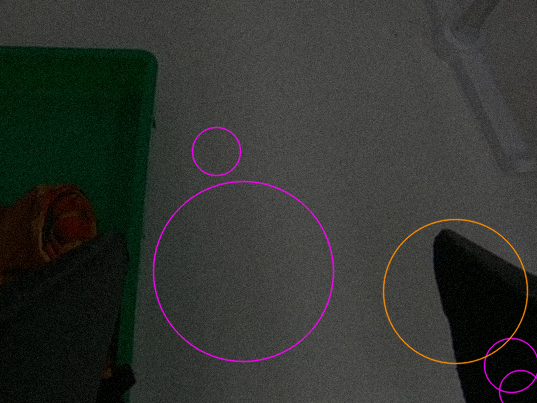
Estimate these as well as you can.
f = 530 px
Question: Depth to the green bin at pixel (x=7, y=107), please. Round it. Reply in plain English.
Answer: About 0.56 metres from the camera.

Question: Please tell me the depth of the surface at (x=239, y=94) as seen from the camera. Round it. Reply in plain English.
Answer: Roughly 0.59 metres.

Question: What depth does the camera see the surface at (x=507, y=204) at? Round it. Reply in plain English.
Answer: 0.56 metres, roughly.

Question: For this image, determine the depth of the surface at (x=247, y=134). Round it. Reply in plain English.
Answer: Somewhere near 0.57 metres.

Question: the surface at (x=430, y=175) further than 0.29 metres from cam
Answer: Yes

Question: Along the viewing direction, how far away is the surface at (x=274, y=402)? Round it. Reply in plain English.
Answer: It's 0.47 metres away.

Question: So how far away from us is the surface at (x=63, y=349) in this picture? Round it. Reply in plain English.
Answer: Roughly 0.11 metres.

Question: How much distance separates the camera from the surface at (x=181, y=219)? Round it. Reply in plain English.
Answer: Roughly 0.53 metres from the viewpoint.

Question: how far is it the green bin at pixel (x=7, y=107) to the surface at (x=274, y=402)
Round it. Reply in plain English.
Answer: Straight line: 0.41 metres.

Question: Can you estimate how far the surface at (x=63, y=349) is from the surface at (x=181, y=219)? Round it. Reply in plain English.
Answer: Somewhere around 0.42 metres.

